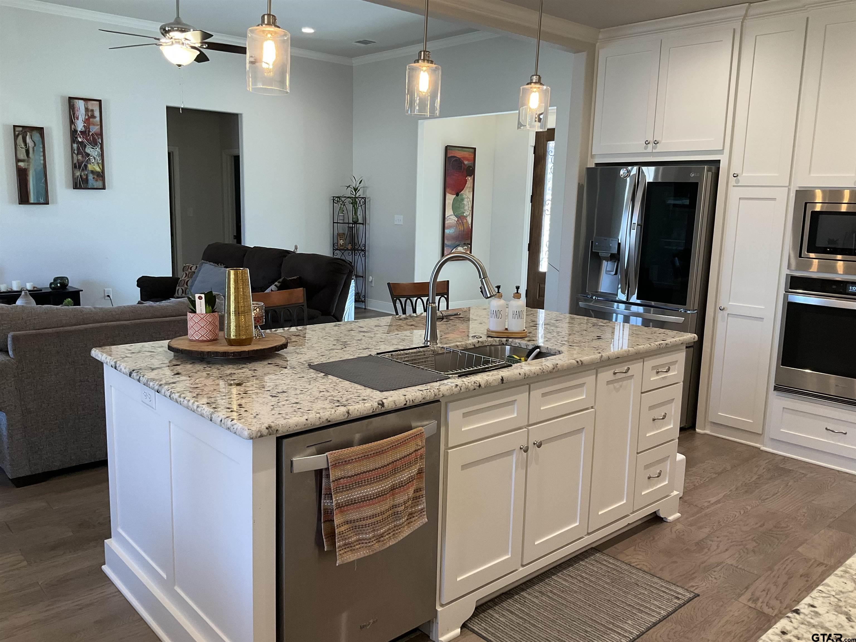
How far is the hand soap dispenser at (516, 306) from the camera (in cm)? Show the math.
Endpoints: (517, 285), (516, 332)
Actual span: about 21.7 cm
Span in the image = sqrt((517 - 516)^2 + (332 - 285)^2) = 47 px
Focal length: about 720 px
Depth = focal length * actual span / span in the image = 720 * 21.7 / 47 = 332.4 cm
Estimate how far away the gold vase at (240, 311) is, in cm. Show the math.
Endpoints: (239, 268), (238, 345)
Actual span: about 29.4 cm
Span in the image = sqrt((239 - 238)^2 + (345 - 268)^2) = 77 px
Depth = focal length * actual span / span in the image = 720 * 29.4 / 77 = 274.9 cm
